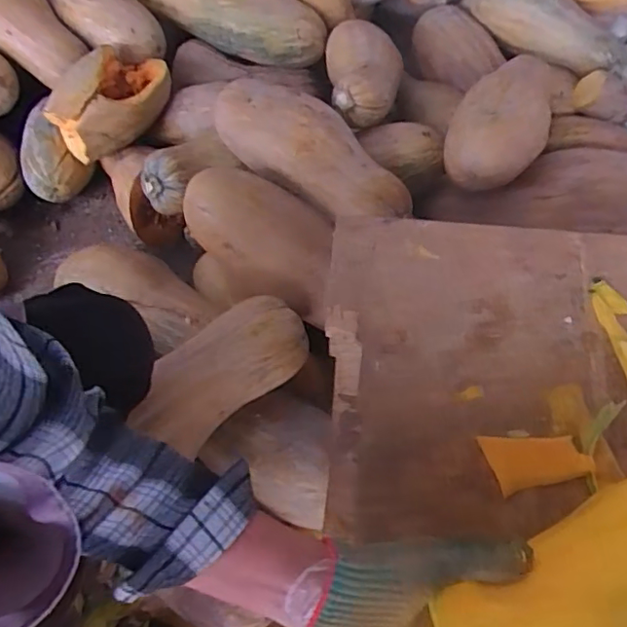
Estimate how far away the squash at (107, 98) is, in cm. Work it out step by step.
Endpoints: (63, 141), (164, 60)
True size ≈ 20.9 cm
Size in pixels = √((164 − 63)² + (141 − 60)²) = 129 px
Focal length ≈ 560 px
Depth = focal length × true size ÷ size in pixels = 560 × 20.9 ÷ 129 = 90.7 cm
